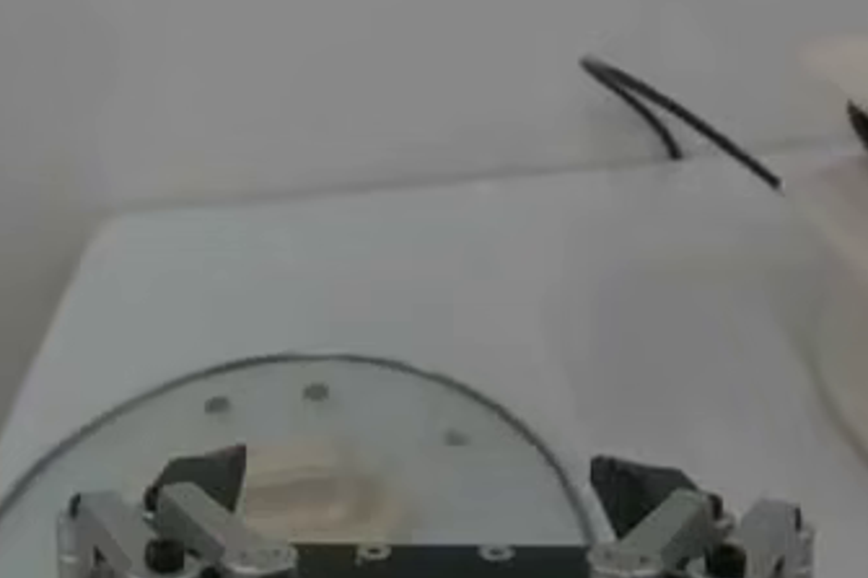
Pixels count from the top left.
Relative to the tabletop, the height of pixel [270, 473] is 5.4 centimetres.
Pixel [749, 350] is 0.0 centimetres above the tabletop.
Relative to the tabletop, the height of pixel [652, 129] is 2.6 centimetres.
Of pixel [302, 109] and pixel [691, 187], pixel [302, 109] is higher.
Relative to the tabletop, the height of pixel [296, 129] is 5.5 centimetres.
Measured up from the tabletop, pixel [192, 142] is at 5.3 centimetres.
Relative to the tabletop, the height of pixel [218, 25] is 13.7 centimetres.
